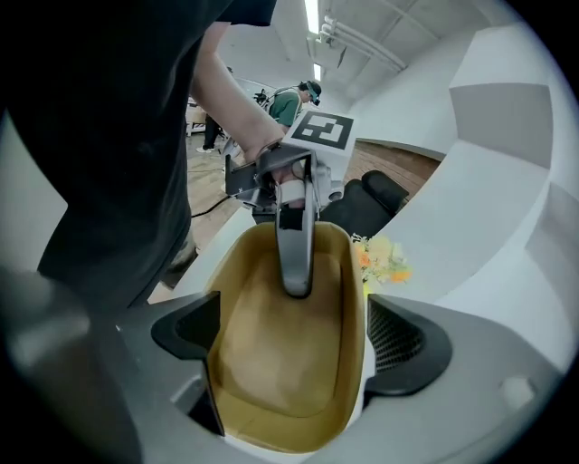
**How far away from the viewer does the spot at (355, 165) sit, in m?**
Approximately 1.79 m.

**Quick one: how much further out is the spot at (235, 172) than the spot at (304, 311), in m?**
Approximately 0.04 m.

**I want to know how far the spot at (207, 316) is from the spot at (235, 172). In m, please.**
Approximately 0.15 m.

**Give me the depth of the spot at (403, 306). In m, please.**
Approximately 0.06 m.

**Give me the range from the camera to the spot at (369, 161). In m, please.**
Approximately 1.43 m.

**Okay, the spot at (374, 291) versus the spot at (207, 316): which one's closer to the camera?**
The spot at (207, 316).

